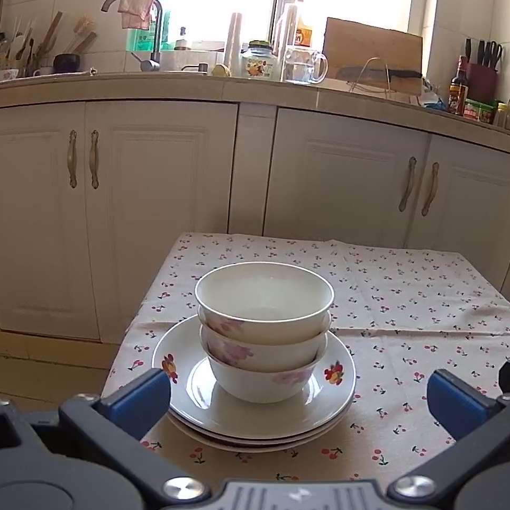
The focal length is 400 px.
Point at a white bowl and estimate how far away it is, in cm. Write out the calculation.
Position in the image: (249, 302)
Edges: (198, 301), (329, 305)
Apparent size = sqrt((329 - 198)^2 + (305 - 301)^2) = 131 px
Real size ≈ 10.5 cm
Depth = focal length * real size / apparent size = 400 * 10.5 / 131 = 32.1 cm
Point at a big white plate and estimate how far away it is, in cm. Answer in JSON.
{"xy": [199, 400], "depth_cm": 32.5}
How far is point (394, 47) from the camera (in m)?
1.17
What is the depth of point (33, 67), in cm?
101.3
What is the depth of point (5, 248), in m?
0.88
